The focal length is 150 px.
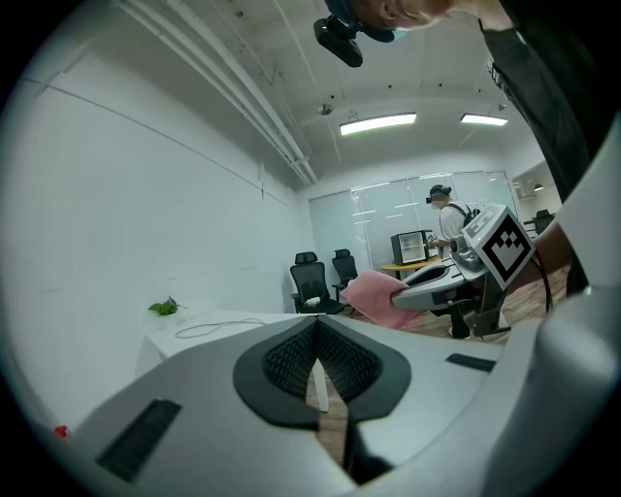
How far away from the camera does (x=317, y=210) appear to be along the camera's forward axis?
121.95 inches

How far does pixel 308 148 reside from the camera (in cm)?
248.0

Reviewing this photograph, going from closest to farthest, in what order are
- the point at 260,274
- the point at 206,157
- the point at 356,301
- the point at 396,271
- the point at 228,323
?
the point at 356,301, the point at 228,323, the point at 206,157, the point at 260,274, the point at 396,271

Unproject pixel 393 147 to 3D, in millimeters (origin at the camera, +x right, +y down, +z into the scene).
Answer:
(1785, -2272, 2642)

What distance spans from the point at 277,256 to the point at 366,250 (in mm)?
1743

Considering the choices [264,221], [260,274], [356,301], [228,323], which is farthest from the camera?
[264,221]

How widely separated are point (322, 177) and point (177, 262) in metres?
3.052

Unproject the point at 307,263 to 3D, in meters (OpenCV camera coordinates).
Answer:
(-0.092, 0.222, 2.205)

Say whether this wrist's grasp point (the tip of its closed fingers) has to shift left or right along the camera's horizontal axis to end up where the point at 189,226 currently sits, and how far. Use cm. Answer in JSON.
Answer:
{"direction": "left", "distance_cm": 97.1}

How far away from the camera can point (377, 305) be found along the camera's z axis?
0.210m

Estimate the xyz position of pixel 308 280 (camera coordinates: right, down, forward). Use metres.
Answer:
(-0.074, 0.452, 2.091)

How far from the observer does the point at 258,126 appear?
1.405 meters

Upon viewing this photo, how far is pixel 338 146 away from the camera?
297.3 cm

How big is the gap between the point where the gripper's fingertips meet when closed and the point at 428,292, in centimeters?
14.6

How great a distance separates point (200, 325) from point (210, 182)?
1.221 metres

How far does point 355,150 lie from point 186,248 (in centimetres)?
351.5

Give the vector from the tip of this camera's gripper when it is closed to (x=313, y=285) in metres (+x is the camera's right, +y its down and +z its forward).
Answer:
(0.002, 0.483, 1.972)

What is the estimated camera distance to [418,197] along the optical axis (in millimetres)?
2525

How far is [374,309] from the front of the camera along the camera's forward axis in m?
0.212

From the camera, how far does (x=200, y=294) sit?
0.952m

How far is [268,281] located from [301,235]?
4.975ft

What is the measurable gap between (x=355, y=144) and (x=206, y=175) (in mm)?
3139

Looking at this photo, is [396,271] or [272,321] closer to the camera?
[272,321]

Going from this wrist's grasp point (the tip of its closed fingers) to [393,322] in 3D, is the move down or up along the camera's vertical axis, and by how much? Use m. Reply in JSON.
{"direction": "down", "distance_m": 0.059}

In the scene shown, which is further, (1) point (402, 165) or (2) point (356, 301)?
(1) point (402, 165)

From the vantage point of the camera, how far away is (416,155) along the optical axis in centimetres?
250.8

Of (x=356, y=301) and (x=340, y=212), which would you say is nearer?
(x=356, y=301)
